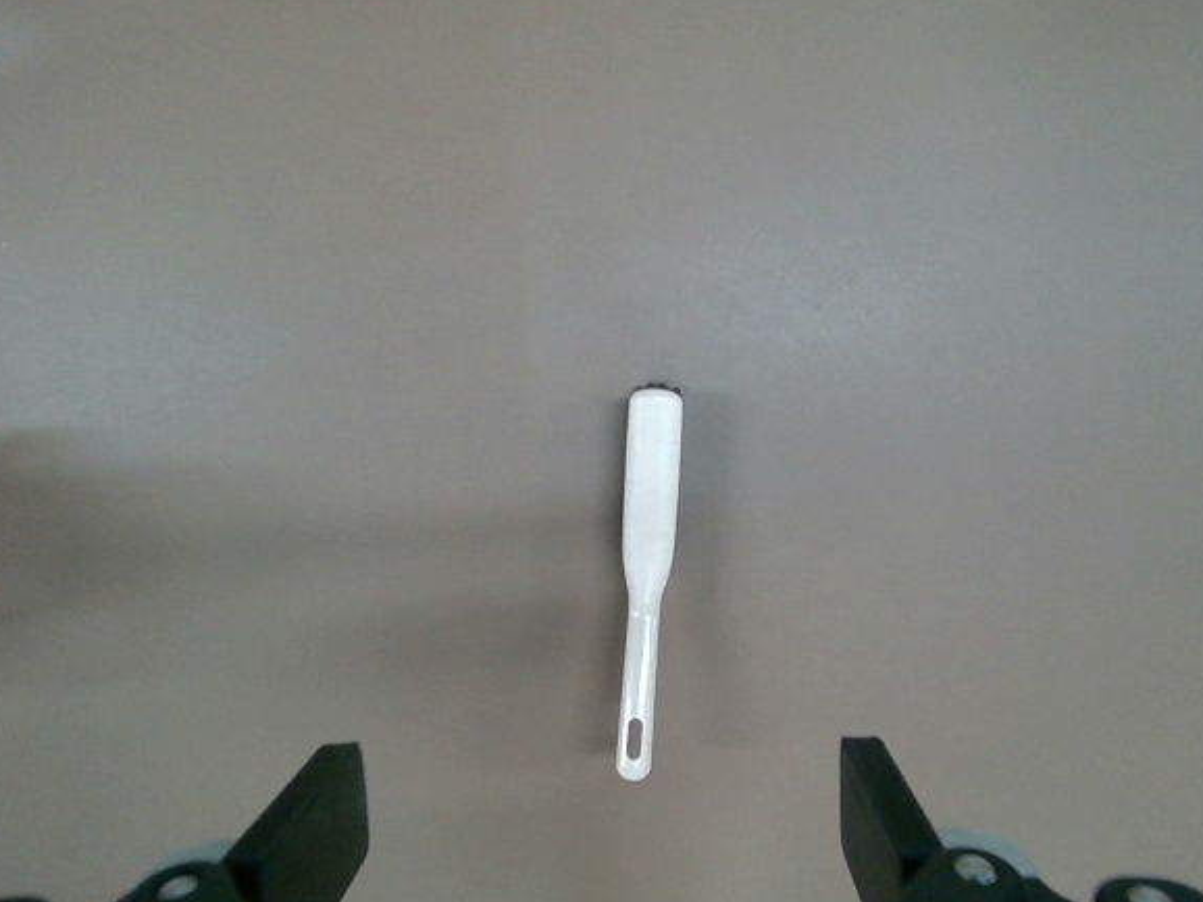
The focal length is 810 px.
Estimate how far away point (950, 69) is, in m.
0.598
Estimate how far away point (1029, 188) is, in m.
0.604
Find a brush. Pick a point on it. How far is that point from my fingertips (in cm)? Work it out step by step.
Where the fingertips would meet: at (603, 753), depth ≈ 16.4 cm
Brush: at (652, 500), depth ≈ 58.3 cm
Ahead = object depth − fingertip depth = 58.3 − 16.4 = 41.9 cm
Right of the fingertips ≈ 0.8 cm
Down from the fingertips ≈ -3.0 cm
Distance = √(ahead² + right² + down²) = √(41.9² + 0.8² + (-3.0)²) = 42.0 cm
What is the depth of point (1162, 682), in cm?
63.3
